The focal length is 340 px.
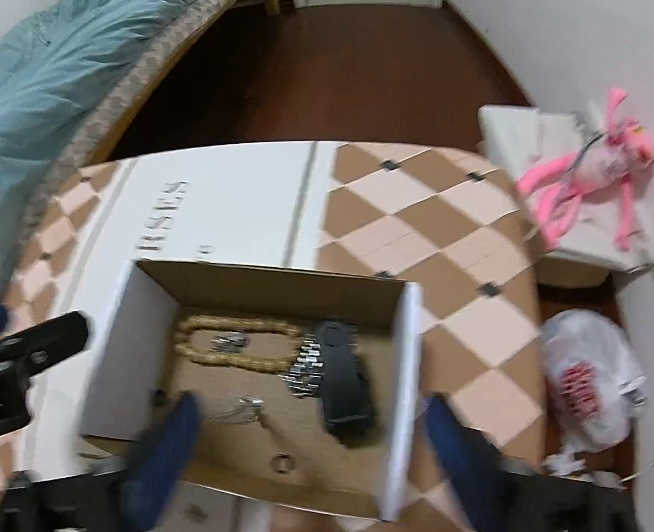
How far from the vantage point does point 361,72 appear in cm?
122.0

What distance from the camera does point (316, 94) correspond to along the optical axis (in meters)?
1.154

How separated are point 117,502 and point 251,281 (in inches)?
6.10

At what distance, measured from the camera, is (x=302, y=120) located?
107.6cm

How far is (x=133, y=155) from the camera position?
1094mm

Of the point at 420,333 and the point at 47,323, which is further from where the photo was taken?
the point at 420,333

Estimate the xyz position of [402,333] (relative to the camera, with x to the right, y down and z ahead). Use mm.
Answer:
(40, 34, 172)

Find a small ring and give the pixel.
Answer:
(281, 463)

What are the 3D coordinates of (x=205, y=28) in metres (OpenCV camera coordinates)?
(-0.391, -0.824, 0.900)

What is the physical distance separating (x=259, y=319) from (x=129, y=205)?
0.718 feet

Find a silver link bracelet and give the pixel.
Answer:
(307, 365)

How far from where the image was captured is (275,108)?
1127mm

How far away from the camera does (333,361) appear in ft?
0.567

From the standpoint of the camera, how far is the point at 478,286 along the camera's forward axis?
245mm

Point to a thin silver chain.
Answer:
(247,407)

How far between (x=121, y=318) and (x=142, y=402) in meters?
0.068

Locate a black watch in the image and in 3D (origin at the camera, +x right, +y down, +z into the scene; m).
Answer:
(341, 383), at (0.008, 0.061, 0.169)

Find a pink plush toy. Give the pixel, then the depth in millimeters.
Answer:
(589, 173), 542 millimeters

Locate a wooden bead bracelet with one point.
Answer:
[236, 340]

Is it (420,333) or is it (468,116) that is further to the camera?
(468,116)

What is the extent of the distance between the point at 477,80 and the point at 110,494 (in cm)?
156.6

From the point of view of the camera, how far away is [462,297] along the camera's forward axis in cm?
24.2

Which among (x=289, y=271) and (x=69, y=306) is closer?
(x=289, y=271)
